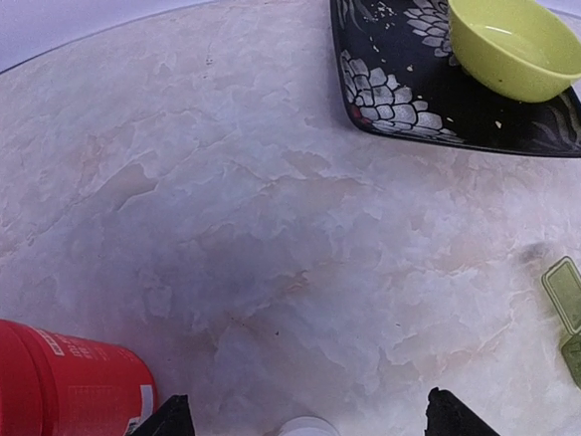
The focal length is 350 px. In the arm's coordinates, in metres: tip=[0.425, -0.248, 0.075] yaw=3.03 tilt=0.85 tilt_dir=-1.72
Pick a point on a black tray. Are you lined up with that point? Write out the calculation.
Black tray: pixel (407, 89)
Spot straight below the gripper: (305, 399)
Offset right in the image ≈ 0.072 m
Offset up in the image ≈ 0.183 m
Image right, in the arm's axes = (cos(yaw), sin(yaw)) = (cos(3.03), sin(3.03)) = (-0.994, 0.111)
Image up, in the arm's axes = (-sin(yaw), cos(yaw)) = (-0.111, -0.994)
Move = offset right × image right + offset up × image up = 0.072 × (-0.994, 0.111) + 0.183 × (-0.111, -0.994) = (-0.092, -0.174) m
Goal = tip + move = (0.425, -0.248) + (-0.092, -0.174) = (0.333, -0.422) m
Length of the move = √((-0.092)² + (-0.174)²) = 0.197 m
Lined up (within 0.02 m)? 0.197 ≥ 0.02, so no
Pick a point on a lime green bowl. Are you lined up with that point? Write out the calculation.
Lime green bowl: pixel (510, 44)
Spot straight below the gripper: (305, 399)
Offset right in the image ≈ 0.172 m
Offset up in the image ≈ 0.240 m
Image right, in the arm's axes = (cos(yaw), sin(yaw)) = (cos(3.03), sin(3.03)) = (-0.994, 0.111)
Image up, in the arm's axes = (-sin(yaw), cos(yaw)) = (-0.111, -0.994)
Move = offset right × image right + offset up × image up = 0.172 × (-0.994, 0.111) + 0.240 × (-0.111, -0.994) = (-0.198, -0.219) m
Goal = tip + move = (0.425, -0.248) + (-0.198, -0.219) = (0.227, -0.467) m
Length of the move = √((-0.198)² + (-0.219)²) = 0.295 m
Lined up (within 0.02 m)? 0.295 ≥ 0.02, so no
